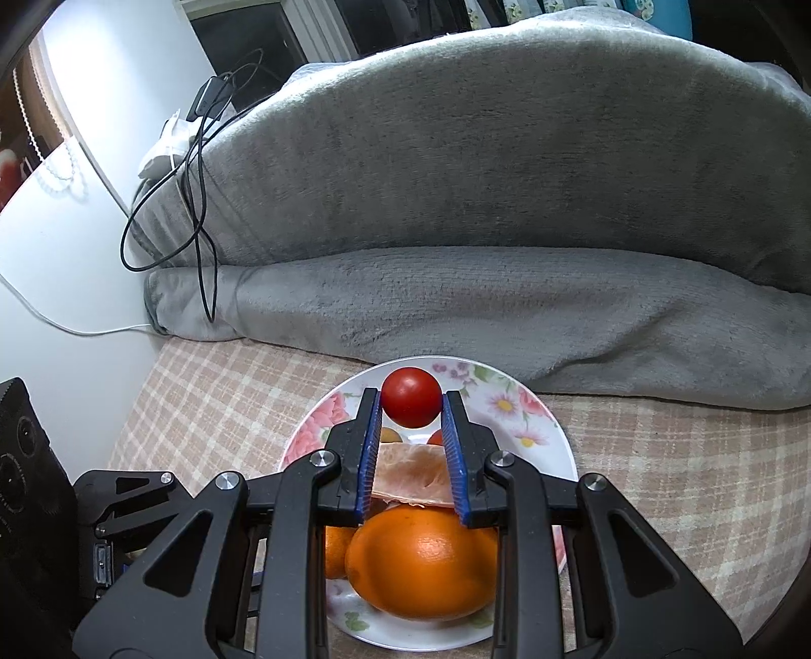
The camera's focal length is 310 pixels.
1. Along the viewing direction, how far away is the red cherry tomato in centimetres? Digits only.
11.0
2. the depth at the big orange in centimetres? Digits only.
9.3
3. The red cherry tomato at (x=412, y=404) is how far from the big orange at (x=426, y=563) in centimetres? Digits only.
6.5
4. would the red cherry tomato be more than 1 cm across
Yes
